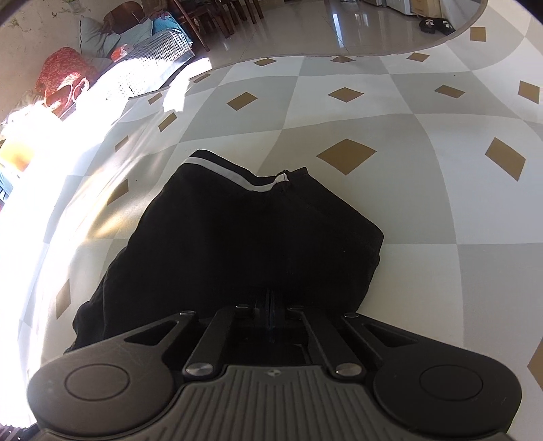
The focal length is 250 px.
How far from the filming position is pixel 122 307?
139mm

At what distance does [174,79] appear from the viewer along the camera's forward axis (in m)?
1.40

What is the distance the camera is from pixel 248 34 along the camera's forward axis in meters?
1.76

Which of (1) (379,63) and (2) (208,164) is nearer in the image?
(2) (208,164)

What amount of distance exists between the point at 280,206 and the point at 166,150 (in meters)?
0.31

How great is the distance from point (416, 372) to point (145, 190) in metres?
0.36

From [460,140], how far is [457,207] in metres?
0.09

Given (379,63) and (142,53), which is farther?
(142,53)

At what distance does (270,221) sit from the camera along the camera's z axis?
15.1 centimetres

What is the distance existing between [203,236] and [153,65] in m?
1.62

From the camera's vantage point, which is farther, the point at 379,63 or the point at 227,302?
the point at 379,63

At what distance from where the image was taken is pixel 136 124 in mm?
536

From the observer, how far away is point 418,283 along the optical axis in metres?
0.15

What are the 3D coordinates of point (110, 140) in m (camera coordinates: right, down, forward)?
(-0.431, -0.252, 0.533)

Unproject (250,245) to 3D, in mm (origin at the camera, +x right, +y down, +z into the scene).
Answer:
(-13, 6, 148)

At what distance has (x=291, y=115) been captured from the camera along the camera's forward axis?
331 mm

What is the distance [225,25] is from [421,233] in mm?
2668

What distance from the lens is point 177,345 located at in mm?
69

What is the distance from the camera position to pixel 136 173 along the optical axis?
37.0 centimetres

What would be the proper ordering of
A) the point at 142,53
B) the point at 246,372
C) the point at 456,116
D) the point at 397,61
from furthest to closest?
1. the point at 142,53
2. the point at 397,61
3. the point at 456,116
4. the point at 246,372

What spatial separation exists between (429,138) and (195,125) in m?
0.35

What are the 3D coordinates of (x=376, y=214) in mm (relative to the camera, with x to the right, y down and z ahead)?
(78, -16, 179)

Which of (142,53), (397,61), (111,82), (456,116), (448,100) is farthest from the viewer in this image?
(142,53)
